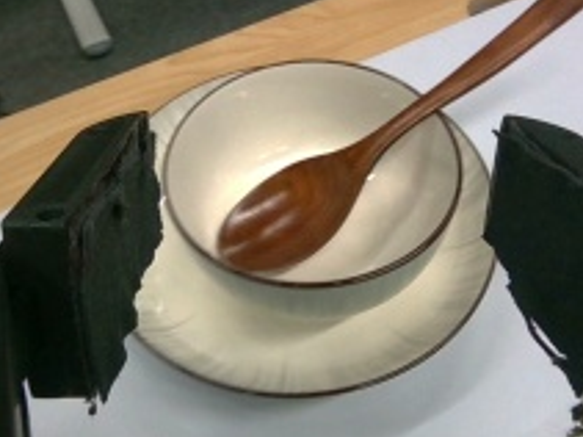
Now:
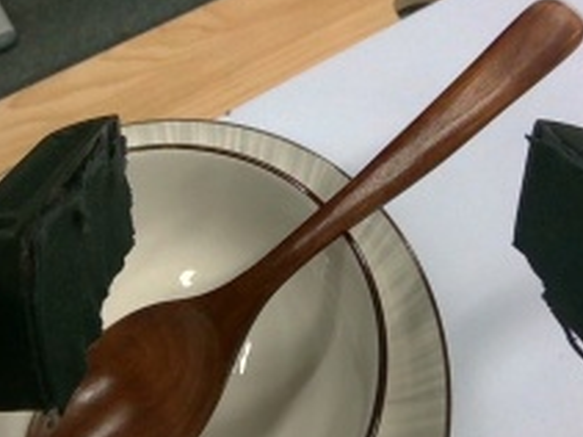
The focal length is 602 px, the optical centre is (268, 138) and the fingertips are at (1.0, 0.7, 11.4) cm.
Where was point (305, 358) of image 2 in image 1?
[398, 212]
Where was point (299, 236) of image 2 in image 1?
[409, 111]
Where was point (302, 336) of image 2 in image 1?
[397, 198]
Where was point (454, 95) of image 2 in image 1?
[511, 29]
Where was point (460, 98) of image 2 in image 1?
[514, 30]
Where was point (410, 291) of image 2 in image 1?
[477, 176]
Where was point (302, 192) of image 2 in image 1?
[403, 87]
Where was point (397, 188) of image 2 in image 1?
[468, 88]
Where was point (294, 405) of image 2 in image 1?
[390, 238]
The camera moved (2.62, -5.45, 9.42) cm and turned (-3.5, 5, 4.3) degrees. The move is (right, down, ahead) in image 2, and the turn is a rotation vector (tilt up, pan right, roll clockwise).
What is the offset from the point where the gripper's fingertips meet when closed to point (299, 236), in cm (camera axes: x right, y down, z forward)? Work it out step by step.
Match in image 1: (409, 111)
Lens distortion: small
With the camera's turn undone = (409, 111) rotated by (3.5, -5, -4.3) degrees = (351, 66)
Parallax in y = 66 - 236 = -170 px
Pixels from centre = 66 - 138 = -72 px
Depth = (focal length × move down - pixels from centre × move ahead) / parallax = (602 × (-5.45) - (-72) × 9.42) / (-170) = (-3280.9 - (-678.24)) / (-170) = -2602.66 / (-170) = 15.3 cm
Right of the camera = (x - centre x) × depth / focal length = (299 - 268) × 15.3 / 602 = 0.8 cm
Down from the camera = (y - centre y) × depth / focal length = (236 - 138) × 15.3 / 602 = 2.5 cm
From the fingertips = (right, down, depth) - fingertips = (0.8, 2.5, 15.3) - (1.0, 0.7, 11.4) = (-0.2, 1.8, 3.9) cm
Between the fingers? no
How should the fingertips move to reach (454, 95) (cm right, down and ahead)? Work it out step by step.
Match in image 1: (511, 29)
Lens distortion: small
With the camera's turn undone = (511, 29) rotated by (3.5, -5, -4.3) degrees = (445, -21)
Parallax in y = -21 - 95 = -116 px
Pixels from centre = -21 - 138 = -159 px
Depth = (focal length × move down - pixels from centre × move ahead) / parallax = (602 × (-5.45) - (-159) × 9.42) / (-116) = (-3280.9 - (-1497.78)) / (-116) = -1783.12 / (-116) = 15.4 cm
Right of the camera = (x - centre x) × depth / focal length = (454 - 268) × 15.4 / 602 = 4.8 cm
Down from the camera = (y - centre y) × depth / focal length = (95 - 138) × 15.4 / 602 = -1.1 cm
From the fingertips = (right, down, depth) - fingertips = (4.8, -1.1, 15.4) - (1.0, 0.7, 11.4) = (3.8, -1.8, 4.0) cm
Between the fingers? no
